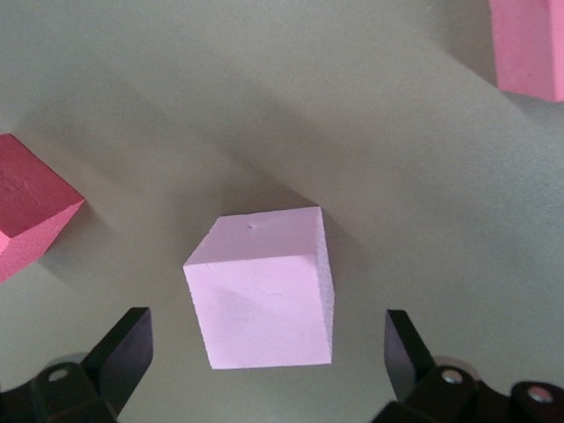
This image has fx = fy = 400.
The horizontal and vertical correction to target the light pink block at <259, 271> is 0.5 cm to the left and 2.0 cm up.
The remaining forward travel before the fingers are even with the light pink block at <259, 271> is 1.8 cm.
